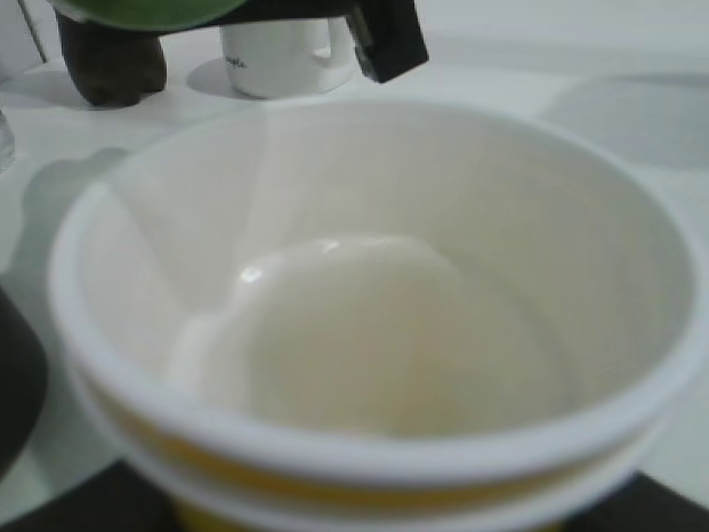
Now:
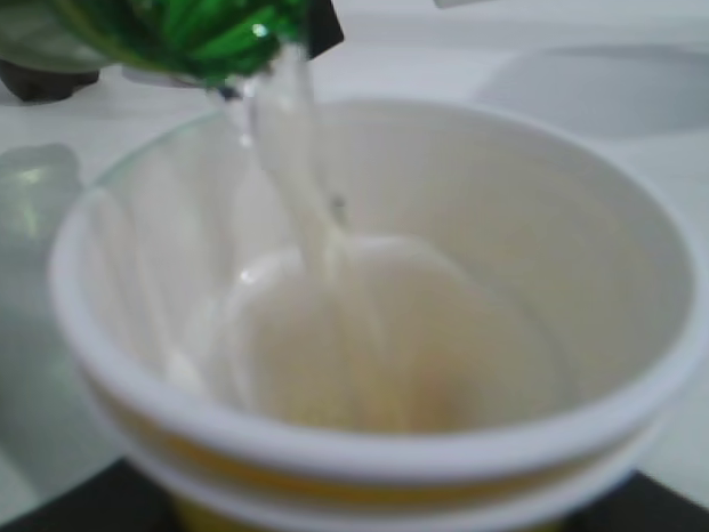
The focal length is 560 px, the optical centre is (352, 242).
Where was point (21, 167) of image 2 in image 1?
[88, 169]
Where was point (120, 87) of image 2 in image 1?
[183, 95]
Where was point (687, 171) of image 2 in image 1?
out of view
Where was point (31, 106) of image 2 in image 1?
[99, 111]
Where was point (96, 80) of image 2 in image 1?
[162, 89]
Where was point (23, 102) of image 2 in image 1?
[92, 106]
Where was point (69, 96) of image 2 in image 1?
[136, 103]
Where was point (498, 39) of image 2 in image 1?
[558, 63]
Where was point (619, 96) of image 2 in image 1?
[685, 127]
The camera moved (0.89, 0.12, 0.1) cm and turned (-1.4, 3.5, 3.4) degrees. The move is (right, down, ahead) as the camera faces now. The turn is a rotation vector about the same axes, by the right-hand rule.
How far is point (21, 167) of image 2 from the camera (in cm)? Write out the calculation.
Match in image 1: (88, 169)
Lens distortion: small
Corrected for the turn = (88, 169) rotated by (1.4, -3.5, -3.4) degrees = (39, 170)
Parallax in x = 39 - 21 = 18 px
Pixels from centre = 39 - 352 = -313 px
Depth = (focal length × move right - pixels from centre × move ahead) / parallax = (560 × 0.89 - (-313) × 0.1) / 18 = (498.4 - (-31.3)) / 18 = 529.7 / 18 = 29.4 cm
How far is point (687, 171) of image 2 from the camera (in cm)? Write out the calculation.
Match in image 1: out of view, so can't triangulate
Estimated depth ≈ 26.6 cm
